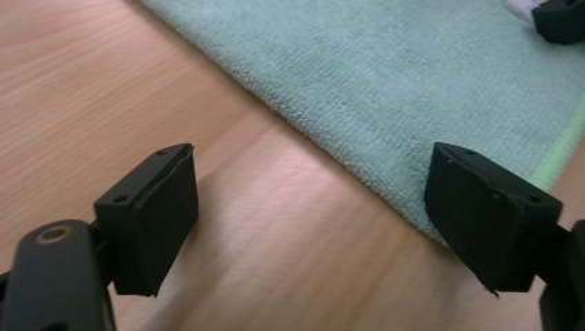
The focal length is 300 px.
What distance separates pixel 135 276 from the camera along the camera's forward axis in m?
0.064

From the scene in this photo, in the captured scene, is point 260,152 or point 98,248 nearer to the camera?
point 98,248

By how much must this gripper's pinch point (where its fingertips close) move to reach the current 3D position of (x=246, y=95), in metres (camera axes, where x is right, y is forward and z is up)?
(-0.023, 0.013, 0.024)

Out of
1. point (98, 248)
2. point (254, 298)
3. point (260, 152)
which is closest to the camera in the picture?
point (98, 248)

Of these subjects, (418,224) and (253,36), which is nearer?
(418,224)

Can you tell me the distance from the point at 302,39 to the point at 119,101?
0.256 ft

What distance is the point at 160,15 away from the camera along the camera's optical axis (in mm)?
137

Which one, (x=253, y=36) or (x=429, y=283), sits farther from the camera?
(x=253, y=36)

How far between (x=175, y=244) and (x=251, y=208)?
0.032 metres

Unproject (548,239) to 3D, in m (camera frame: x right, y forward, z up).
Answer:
(0.053, 0.061, -0.015)

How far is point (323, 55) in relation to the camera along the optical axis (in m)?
0.115

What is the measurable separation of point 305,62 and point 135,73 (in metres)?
0.073

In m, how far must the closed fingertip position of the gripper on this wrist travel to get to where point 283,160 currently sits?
0.009

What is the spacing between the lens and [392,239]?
0.100m

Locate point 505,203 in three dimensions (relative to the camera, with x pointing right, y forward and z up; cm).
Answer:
(4.5, 6.3, -0.8)

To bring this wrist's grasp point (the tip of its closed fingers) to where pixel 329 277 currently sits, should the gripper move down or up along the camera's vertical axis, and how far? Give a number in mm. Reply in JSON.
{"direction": "down", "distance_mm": 40}

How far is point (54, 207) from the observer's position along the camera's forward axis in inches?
4.01

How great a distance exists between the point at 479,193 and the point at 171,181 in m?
0.074

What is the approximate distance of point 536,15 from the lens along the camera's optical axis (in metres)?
0.125

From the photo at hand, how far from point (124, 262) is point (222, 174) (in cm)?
4.9

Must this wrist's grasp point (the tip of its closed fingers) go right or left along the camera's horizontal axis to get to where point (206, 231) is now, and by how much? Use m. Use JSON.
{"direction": "left", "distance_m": 0.033}

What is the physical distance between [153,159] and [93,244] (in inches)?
1.03

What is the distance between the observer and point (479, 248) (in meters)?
0.070

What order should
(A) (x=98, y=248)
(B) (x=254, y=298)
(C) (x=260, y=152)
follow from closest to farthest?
1. (A) (x=98, y=248)
2. (B) (x=254, y=298)
3. (C) (x=260, y=152)

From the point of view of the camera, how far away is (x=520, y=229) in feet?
0.199

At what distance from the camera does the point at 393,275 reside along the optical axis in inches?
3.74

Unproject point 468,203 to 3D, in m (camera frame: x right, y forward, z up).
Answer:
(0.043, 0.073, -0.009)
